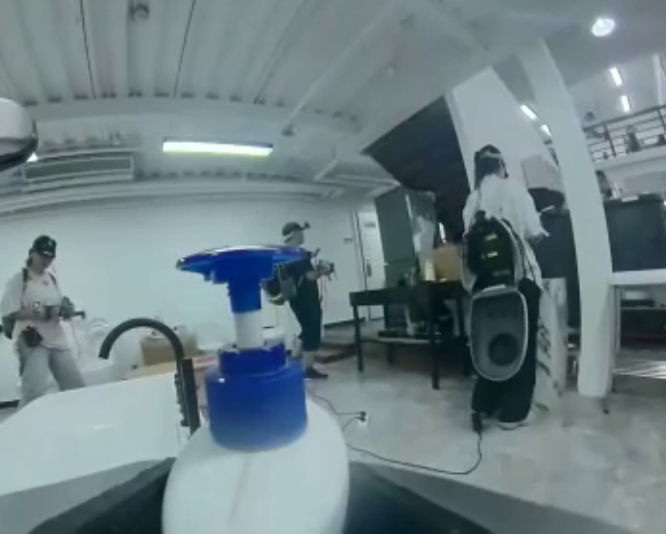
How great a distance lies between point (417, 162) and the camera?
367.3cm

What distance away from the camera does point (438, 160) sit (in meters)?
3.524

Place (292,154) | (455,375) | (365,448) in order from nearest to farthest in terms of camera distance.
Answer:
1. (365,448)
2. (455,375)
3. (292,154)

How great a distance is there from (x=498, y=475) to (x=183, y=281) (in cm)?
372.1

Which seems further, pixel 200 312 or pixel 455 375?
pixel 200 312

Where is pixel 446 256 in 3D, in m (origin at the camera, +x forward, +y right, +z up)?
(2.654, 1.022, 0.110)

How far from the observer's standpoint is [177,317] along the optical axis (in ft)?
10.964

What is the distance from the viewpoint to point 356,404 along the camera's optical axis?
2.026 m

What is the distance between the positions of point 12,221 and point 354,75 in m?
4.229

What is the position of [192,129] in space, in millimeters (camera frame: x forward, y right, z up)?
(2827, -1434, 1539)

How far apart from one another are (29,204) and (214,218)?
7.773 ft

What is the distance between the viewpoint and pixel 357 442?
1.444 meters

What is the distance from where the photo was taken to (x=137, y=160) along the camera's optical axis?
3002mm

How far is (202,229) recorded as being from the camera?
12.262ft

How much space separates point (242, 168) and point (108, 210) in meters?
1.925

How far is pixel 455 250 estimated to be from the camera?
8.434 ft

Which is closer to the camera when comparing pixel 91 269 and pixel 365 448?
pixel 365 448

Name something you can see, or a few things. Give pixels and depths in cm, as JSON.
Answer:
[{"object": "bathtub", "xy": [25, 429], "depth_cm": 53.9}]
